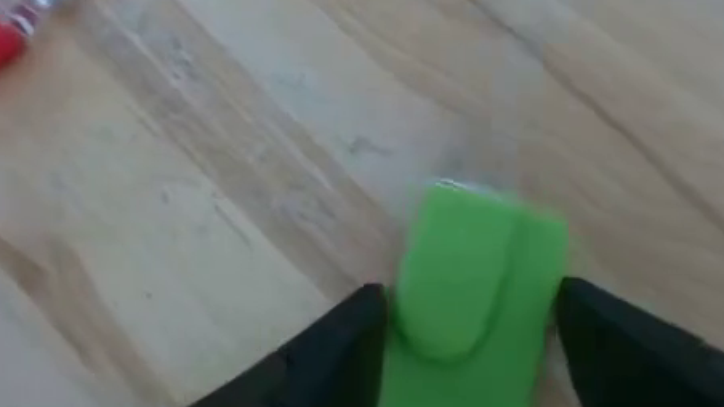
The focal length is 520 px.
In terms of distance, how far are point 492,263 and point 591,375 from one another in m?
0.03

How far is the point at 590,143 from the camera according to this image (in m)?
0.10

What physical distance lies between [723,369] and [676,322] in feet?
0.10

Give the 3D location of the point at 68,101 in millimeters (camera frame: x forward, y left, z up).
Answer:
(124, 65, 23)

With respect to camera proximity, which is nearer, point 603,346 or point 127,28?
point 603,346

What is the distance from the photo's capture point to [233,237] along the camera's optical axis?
111 mm

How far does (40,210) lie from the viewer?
0.12 metres

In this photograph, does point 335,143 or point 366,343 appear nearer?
point 366,343

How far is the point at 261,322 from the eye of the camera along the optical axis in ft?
0.35

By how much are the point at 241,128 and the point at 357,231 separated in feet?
0.11

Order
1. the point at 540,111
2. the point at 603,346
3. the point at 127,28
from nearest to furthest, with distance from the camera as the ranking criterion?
the point at 603,346 < the point at 540,111 < the point at 127,28

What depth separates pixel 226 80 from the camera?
117 mm

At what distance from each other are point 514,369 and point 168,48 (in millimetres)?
100

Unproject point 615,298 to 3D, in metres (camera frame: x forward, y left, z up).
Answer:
(0.089, -0.046, -0.017)

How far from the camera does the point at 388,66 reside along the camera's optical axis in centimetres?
11.0

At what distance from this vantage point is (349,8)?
114mm

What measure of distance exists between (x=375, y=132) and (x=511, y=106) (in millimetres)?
28

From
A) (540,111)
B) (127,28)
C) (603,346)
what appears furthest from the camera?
(127,28)

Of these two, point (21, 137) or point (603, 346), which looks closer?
point (603, 346)

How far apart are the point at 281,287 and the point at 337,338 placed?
3.1cm

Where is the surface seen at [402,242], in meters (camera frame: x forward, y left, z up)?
(0.104, -0.008, -0.008)

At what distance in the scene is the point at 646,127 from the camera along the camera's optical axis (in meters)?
0.10

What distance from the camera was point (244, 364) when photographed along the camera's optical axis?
10.7cm
